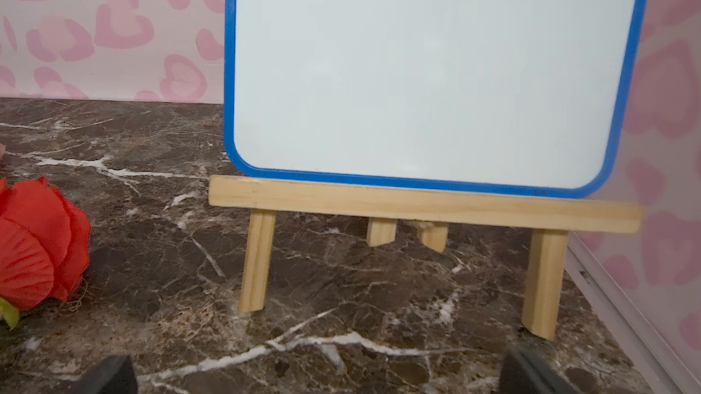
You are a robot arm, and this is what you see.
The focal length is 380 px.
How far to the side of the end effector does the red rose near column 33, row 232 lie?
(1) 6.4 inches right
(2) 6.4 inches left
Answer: (2) 6.4 inches left
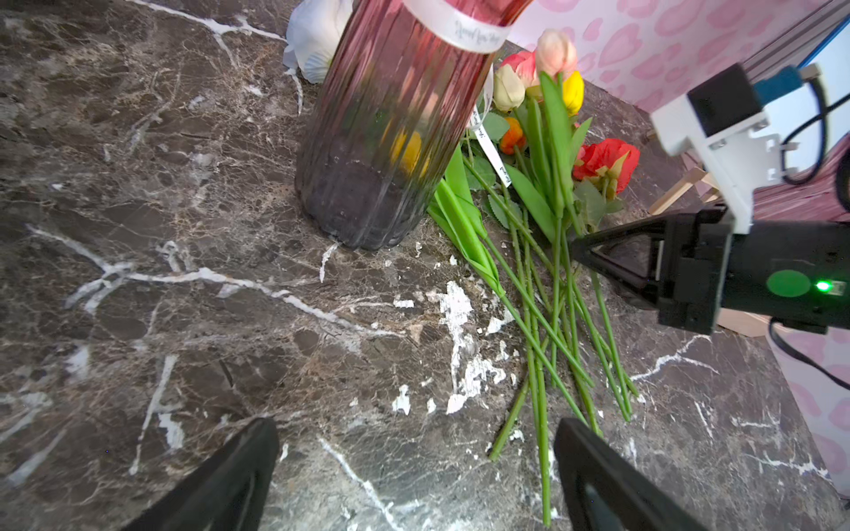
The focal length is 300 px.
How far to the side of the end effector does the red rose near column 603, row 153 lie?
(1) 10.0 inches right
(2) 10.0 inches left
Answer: (1) 10.0 inches right
